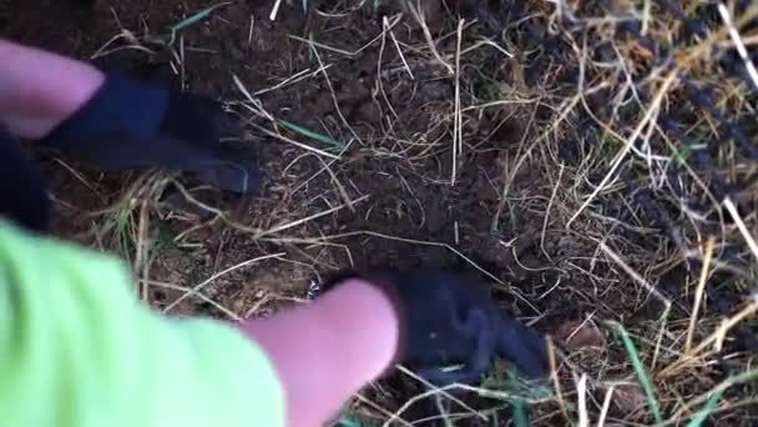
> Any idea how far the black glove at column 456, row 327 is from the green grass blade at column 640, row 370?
0.19 m
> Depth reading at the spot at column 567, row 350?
1.54 m
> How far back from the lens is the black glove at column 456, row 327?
1.41 m
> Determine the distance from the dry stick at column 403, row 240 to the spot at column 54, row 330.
0.48 m
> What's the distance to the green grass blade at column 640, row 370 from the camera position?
1.51 m
